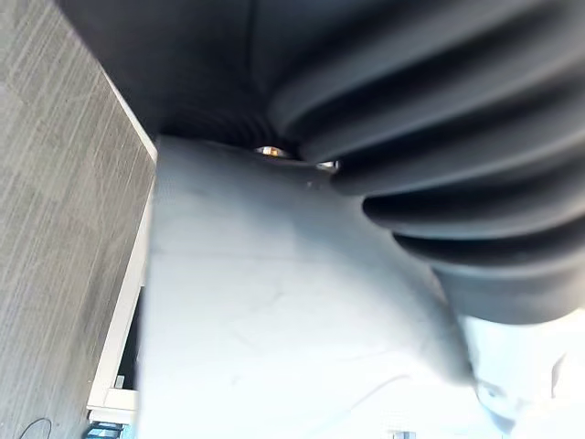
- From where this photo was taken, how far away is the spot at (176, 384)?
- 2.4 inches
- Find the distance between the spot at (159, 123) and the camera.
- 2.9 inches
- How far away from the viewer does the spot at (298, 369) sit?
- 2.7 inches
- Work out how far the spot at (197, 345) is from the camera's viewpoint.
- 2.5 inches
